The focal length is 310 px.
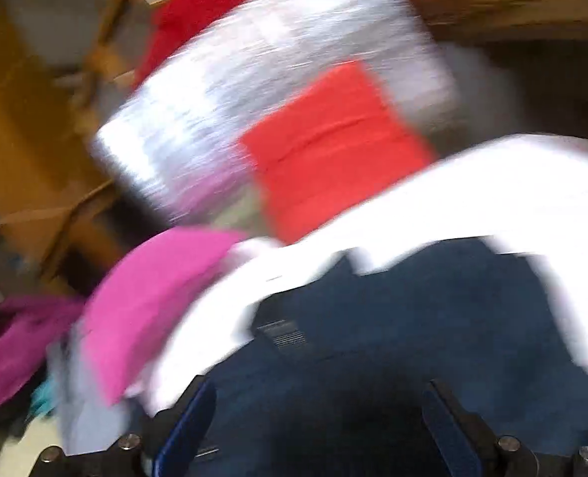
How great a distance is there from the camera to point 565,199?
27.2cm

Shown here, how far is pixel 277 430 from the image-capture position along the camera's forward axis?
252 millimetres

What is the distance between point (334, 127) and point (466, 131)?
40.4 centimetres

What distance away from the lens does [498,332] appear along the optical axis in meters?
0.18

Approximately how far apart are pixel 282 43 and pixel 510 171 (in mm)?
634

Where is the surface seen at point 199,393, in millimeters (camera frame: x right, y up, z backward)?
(-33, -51, -91)

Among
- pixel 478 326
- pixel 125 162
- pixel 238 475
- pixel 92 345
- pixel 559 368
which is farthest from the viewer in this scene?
pixel 125 162

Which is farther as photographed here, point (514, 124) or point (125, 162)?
point (125, 162)

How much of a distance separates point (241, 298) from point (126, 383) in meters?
0.28

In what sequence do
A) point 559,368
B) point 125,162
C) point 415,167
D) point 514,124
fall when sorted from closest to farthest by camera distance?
point 559,368 < point 415,167 < point 514,124 < point 125,162

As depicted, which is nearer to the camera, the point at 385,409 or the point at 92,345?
the point at 385,409

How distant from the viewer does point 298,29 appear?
0.68 meters

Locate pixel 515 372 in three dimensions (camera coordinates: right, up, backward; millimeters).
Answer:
(150, -83, -152)

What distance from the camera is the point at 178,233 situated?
23.84 inches

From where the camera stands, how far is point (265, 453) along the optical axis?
0.777 feet

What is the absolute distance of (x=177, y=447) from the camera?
68mm

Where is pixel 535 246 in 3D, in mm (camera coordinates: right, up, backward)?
(259, 4, -258)

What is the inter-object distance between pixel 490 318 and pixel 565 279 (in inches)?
4.28

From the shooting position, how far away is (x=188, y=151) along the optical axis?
2.863 ft

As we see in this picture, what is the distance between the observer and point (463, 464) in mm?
59

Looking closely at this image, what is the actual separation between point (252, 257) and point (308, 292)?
286 millimetres

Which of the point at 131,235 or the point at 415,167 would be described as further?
the point at 131,235

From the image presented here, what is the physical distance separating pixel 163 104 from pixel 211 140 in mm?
193
